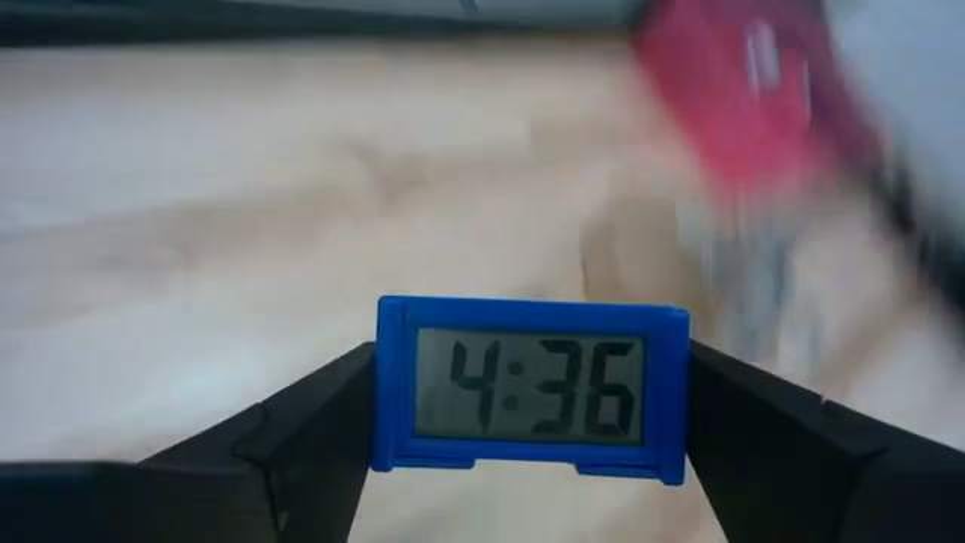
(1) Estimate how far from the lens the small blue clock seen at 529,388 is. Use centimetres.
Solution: Approximately 9.1 cm.
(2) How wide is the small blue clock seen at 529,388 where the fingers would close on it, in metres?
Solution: roughly 0.029 m
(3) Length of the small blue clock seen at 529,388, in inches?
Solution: It's about 2.3 in long.
